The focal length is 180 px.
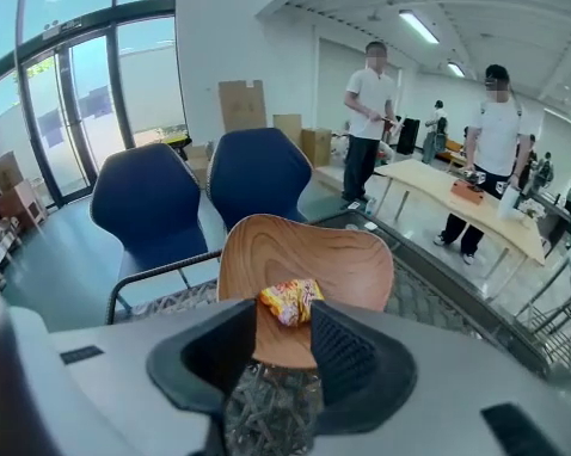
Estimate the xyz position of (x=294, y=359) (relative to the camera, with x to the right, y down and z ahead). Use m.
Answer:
(0.008, 0.125, 0.151)

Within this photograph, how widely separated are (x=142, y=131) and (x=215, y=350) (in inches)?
136.76

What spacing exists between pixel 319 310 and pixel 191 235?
0.797 metres

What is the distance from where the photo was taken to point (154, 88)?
190.3cm

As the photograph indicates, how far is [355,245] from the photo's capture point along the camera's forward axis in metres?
0.293

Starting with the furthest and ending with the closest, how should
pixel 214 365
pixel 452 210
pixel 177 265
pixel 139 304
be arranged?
pixel 452 210, pixel 177 265, pixel 139 304, pixel 214 365

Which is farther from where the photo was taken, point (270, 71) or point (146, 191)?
point (270, 71)

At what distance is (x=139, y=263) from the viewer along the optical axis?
621 mm

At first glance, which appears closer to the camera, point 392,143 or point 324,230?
point 324,230

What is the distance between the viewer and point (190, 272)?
13.08 inches

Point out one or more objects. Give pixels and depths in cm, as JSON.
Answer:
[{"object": "wooden chair", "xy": [306, 256], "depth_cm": 32.6}]

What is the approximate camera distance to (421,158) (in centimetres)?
397.7

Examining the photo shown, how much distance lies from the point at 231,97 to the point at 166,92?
1059 mm

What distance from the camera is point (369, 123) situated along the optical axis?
134.4cm

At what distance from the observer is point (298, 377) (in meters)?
0.206

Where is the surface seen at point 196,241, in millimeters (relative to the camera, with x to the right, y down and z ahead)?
(-383, 62, 731)

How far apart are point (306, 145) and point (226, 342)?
3.633 metres

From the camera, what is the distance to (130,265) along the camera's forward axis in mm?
607
